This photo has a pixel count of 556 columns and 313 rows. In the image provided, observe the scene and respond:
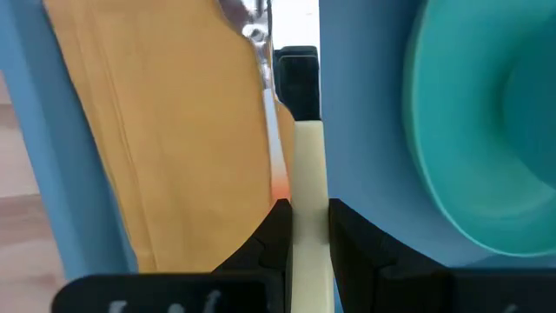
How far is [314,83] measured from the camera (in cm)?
9.7

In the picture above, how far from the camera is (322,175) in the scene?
0.327ft

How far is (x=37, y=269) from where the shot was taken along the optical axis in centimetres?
16.0

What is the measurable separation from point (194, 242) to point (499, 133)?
0.718ft

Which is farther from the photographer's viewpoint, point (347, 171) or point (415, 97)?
point (347, 171)

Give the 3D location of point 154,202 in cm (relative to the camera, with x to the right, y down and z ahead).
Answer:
(-7.1, 2.4, 15.9)

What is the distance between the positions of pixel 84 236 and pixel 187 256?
0.186 ft

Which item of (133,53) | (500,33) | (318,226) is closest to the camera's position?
(318,226)

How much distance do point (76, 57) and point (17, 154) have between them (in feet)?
0.19

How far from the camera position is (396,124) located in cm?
19.2

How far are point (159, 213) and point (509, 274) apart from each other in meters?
0.16

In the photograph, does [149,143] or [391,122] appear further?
[391,122]

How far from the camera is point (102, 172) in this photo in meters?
0.15

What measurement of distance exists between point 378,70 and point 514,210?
15.9 centimetres

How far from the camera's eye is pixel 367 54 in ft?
0.58

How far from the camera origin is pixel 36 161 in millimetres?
140

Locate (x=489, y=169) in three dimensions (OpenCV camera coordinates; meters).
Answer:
(0.152, 0.007, 0.203)

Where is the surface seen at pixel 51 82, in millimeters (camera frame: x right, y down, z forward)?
(-112, -38, 136)

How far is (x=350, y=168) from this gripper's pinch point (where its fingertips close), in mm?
94

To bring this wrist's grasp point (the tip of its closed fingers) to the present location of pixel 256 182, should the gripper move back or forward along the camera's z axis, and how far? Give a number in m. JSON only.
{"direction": "forward", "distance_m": 0.062}

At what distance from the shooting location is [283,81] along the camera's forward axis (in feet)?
0.31

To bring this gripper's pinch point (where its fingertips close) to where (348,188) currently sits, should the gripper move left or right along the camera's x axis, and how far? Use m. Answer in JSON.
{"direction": "right", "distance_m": 0.038}

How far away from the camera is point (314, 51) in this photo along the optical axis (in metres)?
0.10

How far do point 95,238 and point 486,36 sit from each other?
26.6 cm

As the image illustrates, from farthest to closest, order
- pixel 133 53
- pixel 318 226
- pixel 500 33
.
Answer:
pixel 500 33 → pixel 133 53 → pixel 318 226

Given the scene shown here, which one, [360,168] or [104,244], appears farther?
[360,168]

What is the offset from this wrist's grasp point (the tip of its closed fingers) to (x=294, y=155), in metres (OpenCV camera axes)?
(-0.005, -0.020, -0.010)
